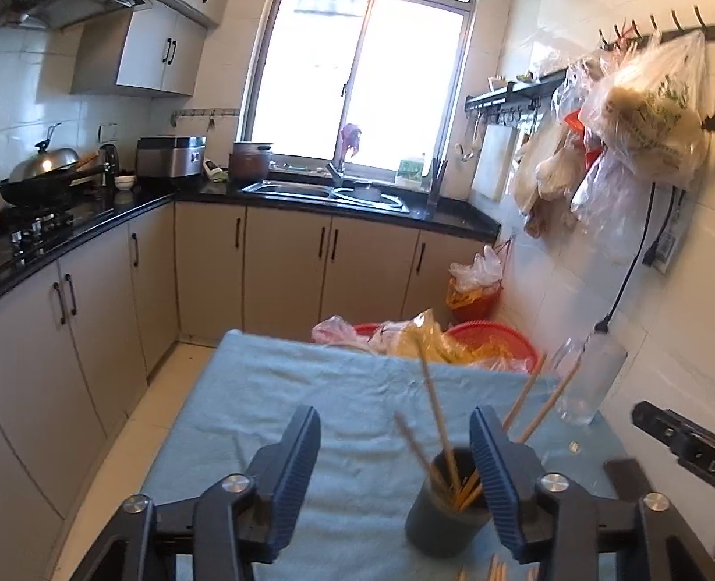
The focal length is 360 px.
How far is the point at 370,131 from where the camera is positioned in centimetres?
189.0

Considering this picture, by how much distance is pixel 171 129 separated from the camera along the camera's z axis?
175.4cm

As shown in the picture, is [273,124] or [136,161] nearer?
[136,161]

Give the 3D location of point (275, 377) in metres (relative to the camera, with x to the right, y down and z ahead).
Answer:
(-0.126, 0.129, 0.521)

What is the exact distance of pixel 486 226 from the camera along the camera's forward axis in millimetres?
1522

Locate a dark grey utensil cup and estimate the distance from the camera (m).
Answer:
(441, 522), 0.261 m

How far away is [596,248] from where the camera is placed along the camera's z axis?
778mm

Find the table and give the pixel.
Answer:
(294, 399)

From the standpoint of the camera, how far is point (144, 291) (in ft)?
4.182

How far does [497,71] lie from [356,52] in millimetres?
789

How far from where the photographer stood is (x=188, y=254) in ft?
4.941

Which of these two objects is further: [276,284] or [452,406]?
[276,284]

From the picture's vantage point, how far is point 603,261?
74.4cm

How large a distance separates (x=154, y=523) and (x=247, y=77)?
2.107m

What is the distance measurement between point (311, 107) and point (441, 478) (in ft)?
6.607

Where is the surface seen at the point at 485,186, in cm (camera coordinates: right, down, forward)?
(59.8, -50.8, 158.8)

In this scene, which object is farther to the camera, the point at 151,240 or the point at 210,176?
the point at 210,176

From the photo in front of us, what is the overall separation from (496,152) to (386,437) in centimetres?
147.2

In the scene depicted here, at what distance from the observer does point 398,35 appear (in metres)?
1.656
